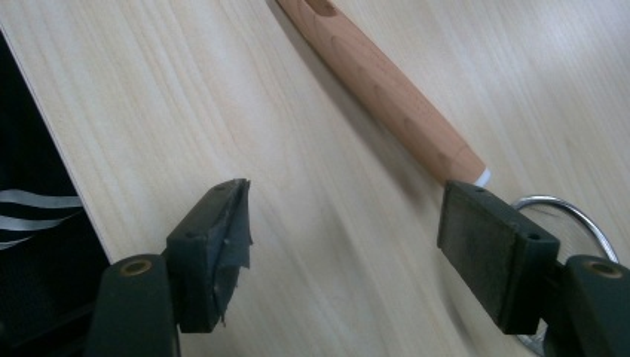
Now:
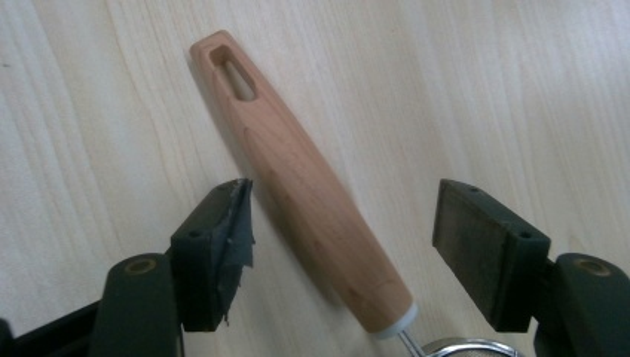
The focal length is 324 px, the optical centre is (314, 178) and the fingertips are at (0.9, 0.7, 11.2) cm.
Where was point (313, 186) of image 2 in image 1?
[395, 75]
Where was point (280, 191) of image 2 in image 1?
[367, 83]
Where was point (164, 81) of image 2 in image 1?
[249, 13]
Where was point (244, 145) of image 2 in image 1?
[330, 53]
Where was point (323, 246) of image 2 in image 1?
[412, 121]
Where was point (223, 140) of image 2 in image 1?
[303, 60]
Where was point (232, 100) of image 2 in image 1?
[318, 17]
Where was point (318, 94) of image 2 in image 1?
[364, 22]
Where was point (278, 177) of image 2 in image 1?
[366, 71]
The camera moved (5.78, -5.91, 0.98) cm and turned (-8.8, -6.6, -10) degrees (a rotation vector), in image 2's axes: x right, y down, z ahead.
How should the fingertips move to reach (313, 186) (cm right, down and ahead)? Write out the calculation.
In image 1: (395, 75)
Lens distortion: small
Corrected for the turn = (395, 75) rotated by (8.8, 6.6, 10) degrees = (466, 33)
Disparity in x = 466 - 313 = 153 px
Pixels from centre = 466 - 314 = 152 px
Depth = (focal length * move right - pixels from centre * move ahead) / disparity = (324 * 5.78 - 152 * 0.98) / 153 = (1872.72 - 148.96) / 153 = 1723.76 / 153 = 11.3 cm
Right of the camera = (x - centre x) * depth / focal length = (313 - 314) * 11.3 / 324 = 0.0 cm
Down from the camera = (y - centre y) * depth / focal length = (186 - 178) * 11.3 / 324 = 0.3 cm
Offset = (right, down, depth) - fingertips = (0.0, 0.3, 11.3) - (0.9, 0.7, 11.2) = (-0.9, -0.4, 0.1) cm
Between the fingers? yes
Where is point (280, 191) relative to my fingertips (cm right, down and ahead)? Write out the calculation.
In image 1: (367, 83)
Lens distortion: small
Corrected for the turn = (367, 83) rotated by (8.8, 6.6, 10) degrees = (432, 38)
Disparity in y = 38 - 191 = -153 px
Pixels from centre = 38 - 178 = -140 px
Depth = (focal length * move down - pixels from centre * move ahead) / disparity = (324 * (-5.91) - (-140) * 0.98) / (-153) = (-1914.84 - (-137.2)) / (-153) = -1777.64 / (-153) = 11.6 cm
Right of the camera = (x - centre x) * depth / focal length = (280 - 314) * 11.6 / 324 = -1.2 cm
Down from the camera = (y - centre y) * depth / focal length = (191 - 178) * 11.6 / 324 = 0.5 cm
Offset = (right, down, depth) - fingertips = (-1.2, 0.5, 11.6) - (0.9, 0.7, 11.2) = (-2.1, -0.2, 0.4) cm
Between the fingers? maybe
